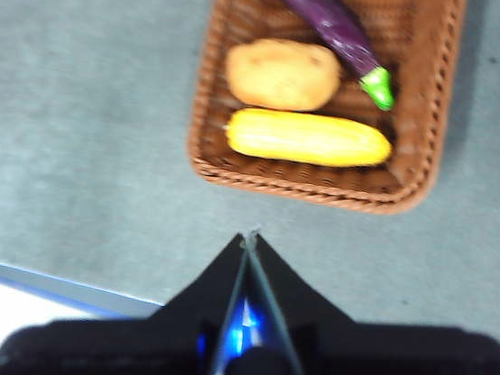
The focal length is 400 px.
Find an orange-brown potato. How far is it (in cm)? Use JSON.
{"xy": [283, 73], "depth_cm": 31.8}
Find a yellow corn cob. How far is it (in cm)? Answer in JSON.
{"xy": [309, 137], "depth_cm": 32.4}
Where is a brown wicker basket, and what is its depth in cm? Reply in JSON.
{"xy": [426, 85], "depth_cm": 29.4}
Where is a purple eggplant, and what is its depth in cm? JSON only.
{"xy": [324, 19], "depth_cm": 33.5}
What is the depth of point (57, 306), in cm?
44.4
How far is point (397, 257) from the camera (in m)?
0.339
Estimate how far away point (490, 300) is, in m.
0.314
